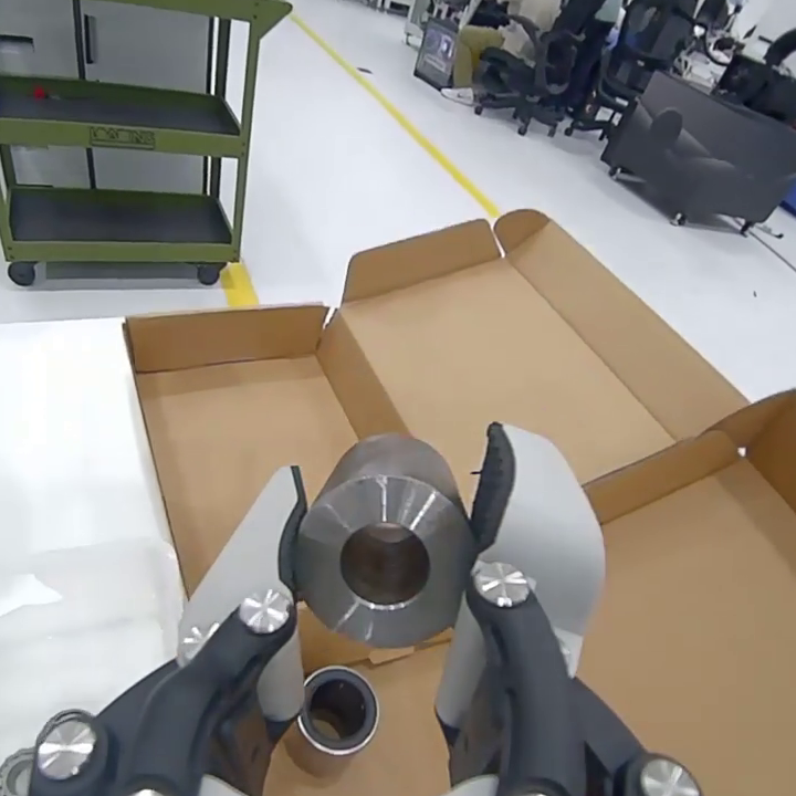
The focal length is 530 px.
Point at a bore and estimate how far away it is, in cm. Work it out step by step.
Position in the image: (384, 558)
Edge pixels: (339, 564), (429, 564)
Span in the image = 429 - 339 = 90 px
Physical span ~ 1.9 cm
Distance from the camera = focal length * physical span / span in the image = 530 * 1.9 / 90 = 11.2 cm
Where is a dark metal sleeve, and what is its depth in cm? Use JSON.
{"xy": [337, 725], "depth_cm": 32.8}
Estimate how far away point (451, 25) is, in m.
3.096
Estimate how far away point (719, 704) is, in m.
0.286
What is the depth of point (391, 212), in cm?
208.7
